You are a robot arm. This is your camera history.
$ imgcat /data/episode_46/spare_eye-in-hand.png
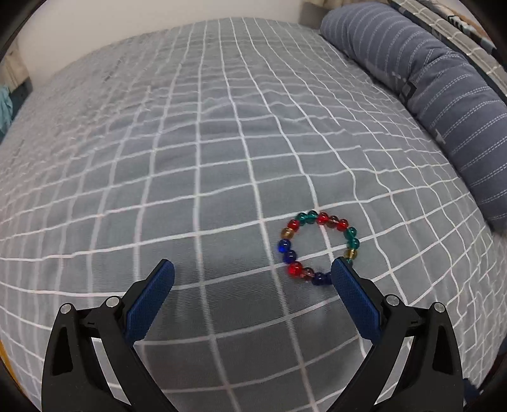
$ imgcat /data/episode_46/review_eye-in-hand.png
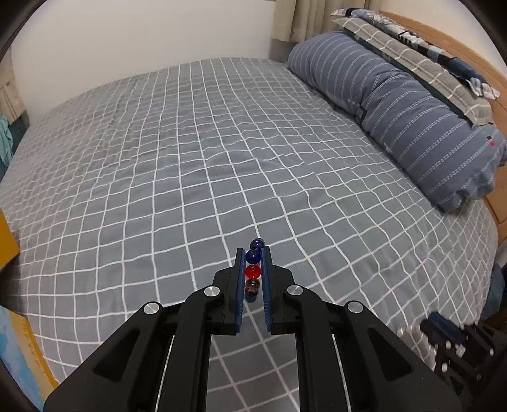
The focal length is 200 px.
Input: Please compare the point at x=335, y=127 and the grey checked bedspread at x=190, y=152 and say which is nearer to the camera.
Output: When the point at x=335, y=127 and the grey checked bedspread at x=190, y=152 are compared by distance to the camera, the closer is the grey checked bedspread at x=190, y=152.
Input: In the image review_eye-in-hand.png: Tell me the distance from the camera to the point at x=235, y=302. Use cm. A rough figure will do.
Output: The point at x=235, y=302 lies at roughly 7 cm from the camera.
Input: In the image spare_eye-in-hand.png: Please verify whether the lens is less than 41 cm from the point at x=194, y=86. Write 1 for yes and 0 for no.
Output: 1
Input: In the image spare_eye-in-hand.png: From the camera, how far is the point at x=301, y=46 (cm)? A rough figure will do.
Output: The point at x=301, y=46 lies at roughly 45 cm from the camera.
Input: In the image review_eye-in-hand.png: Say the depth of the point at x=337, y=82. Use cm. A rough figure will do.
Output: The point at x=337, y=82 sits 50 cm from the camera.
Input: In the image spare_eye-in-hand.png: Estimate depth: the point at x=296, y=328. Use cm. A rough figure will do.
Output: From the lens, the point at x=296, y=328 is about 11 cm away.
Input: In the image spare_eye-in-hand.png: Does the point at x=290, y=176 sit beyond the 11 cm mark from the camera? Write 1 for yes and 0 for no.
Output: 1
